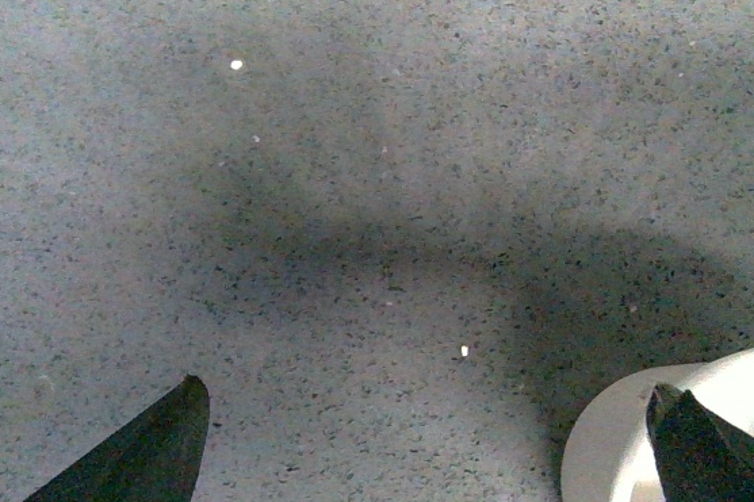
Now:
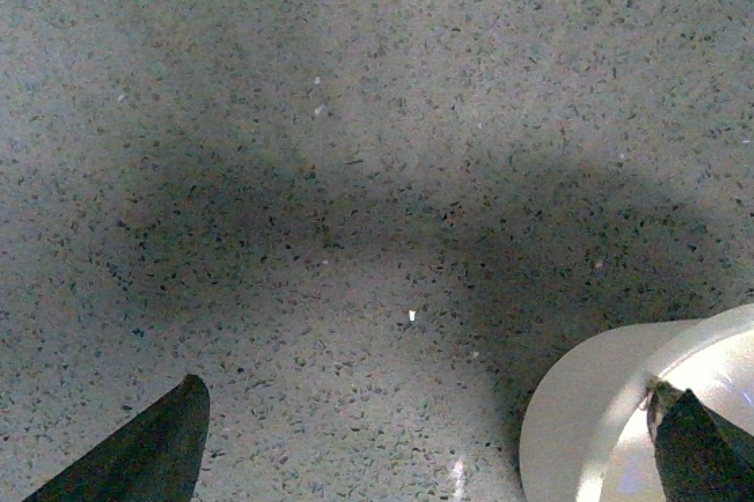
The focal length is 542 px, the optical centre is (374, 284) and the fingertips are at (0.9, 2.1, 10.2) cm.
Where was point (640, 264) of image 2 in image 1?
[672, 309]
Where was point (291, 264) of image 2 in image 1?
[360, 304]
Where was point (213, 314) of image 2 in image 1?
[292, 346]
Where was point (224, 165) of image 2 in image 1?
[304, 220]
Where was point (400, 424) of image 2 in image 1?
[453, 447]
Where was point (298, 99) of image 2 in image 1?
[368, 165]
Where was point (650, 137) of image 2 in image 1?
[678, 197]
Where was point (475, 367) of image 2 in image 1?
[521, 398]
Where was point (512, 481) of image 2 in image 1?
out of view
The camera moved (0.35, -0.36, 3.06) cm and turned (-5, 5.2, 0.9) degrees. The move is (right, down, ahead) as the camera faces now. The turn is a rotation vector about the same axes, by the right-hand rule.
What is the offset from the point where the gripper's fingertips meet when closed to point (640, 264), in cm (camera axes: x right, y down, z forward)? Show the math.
In image 1: (672, 309)
Lens distortion: small
With the camera's turn undone = (672, 309) rotated by (5, -5.2, -0.9) degrees = (611, 257)
Shift in x = 611 - 640 = -29 px
Pixels from centre = 611 - 374 = 237 px
Depth = (focal length * move right - pixels from centre * move ahead) / shift = (542 * 0.35 - 237 * 3.06) / (-29) = (189.7 - 725.22) / (-29) = -535.52 / (-29) = 18.5 cm
Right of the camera = (x - centre x) * depth / focal length = (640 - 374) * 18.5 / 542 = 9.1 cm
Down from the camera = (y - centre y) * depth / focal length = (264 - 284) * 18.5 / 542 = -0.7 cm
Offset = (right, down, depth) - fingertips = (9.1, -0.7, 18.5) - (0.9, 2.1, 10.2) = (8.2, -2.8, 8.3) cm
Is that point where the fingertips would close? no
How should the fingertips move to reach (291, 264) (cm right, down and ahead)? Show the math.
In image 1: (360, 304)
Lens distortion: small
With the camera's turn undone = (360, 304) rotated by (5, -5.2, -0.9) degrees = (310, 257)
Shift in x = 310 - 291 = 19 px
Pixels from centre = 310 - 374 = -64 px
Depth = (focal length * move right - pixels from centre * move ahead) / shift = (542 * 0.35 - (-64) * 3.06) / 19 = (189.7 - (-195.84)) / 19 = 385.54 / 19 = 20.3 cm
Right of the camera = (x - centre x) * depth / focal length = (291 - 374) * 20.3 / 542 = -3.1 cm
Down from the camera = (y - centre y) * depth / focal length = (264 - 284) * 20.3 / 542 = -0.7 cm
Offset = (right, down, depth) - fingertips = (-3.1, -0.7, 20.3) - (0.9, 2.1, 10.2) = (-4.0, -2.8, 10.1) cm
Is that point where the fingertips would close? no
